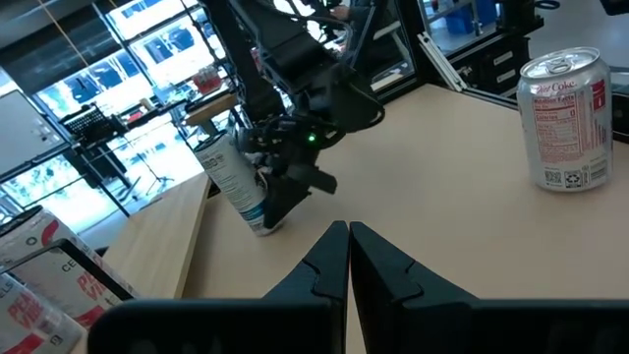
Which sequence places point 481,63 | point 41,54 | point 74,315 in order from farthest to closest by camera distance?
1. point 41,54
2. point 481,63
3. point 74,315

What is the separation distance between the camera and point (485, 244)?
1.020ft

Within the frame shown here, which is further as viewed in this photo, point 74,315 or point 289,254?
point 289,254

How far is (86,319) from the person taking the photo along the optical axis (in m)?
0.337

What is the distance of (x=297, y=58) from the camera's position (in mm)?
397

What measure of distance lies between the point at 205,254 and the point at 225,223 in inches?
2.88

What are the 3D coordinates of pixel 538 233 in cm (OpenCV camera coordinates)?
(20.6, 5.0, 29.5)

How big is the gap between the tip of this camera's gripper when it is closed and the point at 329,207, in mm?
375

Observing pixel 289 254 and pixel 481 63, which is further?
pixel 481 63

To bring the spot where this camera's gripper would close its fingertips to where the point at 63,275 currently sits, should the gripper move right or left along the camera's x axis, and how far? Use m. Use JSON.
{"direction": "left", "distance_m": 0.262}

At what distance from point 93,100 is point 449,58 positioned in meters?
3.776

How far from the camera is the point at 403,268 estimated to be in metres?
0.071

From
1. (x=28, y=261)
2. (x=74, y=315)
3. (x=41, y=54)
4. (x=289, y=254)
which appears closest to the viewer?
(x=28, y=261)

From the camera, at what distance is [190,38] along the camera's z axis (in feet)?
11.031

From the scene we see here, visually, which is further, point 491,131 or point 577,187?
point 491,131

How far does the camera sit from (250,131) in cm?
40.9

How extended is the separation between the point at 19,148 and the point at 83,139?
700 mm

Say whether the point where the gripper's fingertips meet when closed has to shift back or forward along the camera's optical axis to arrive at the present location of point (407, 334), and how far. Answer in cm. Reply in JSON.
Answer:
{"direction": "back", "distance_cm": 5.6}

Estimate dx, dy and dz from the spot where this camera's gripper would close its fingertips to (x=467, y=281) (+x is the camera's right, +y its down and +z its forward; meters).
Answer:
(0.125, 0.073, 0.176)

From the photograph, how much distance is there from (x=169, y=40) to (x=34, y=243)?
3.661 meters

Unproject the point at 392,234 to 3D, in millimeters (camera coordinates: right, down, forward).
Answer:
(89, 65, 379)

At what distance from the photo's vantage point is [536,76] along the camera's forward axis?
274mm

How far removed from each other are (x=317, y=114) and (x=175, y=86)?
3454mm

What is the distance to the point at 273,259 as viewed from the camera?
1.438 feet

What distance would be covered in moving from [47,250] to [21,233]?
3.5 centimetres

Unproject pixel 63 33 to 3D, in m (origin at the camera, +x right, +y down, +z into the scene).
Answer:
(-2.605, -1.498, 3.224)

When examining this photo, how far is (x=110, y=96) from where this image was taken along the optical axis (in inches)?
132.46
